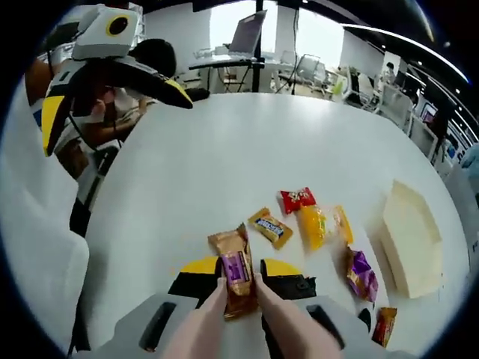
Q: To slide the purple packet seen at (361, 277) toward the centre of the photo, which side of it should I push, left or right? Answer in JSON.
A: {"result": "right"}
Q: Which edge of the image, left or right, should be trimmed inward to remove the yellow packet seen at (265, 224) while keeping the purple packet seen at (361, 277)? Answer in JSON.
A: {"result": "left"}
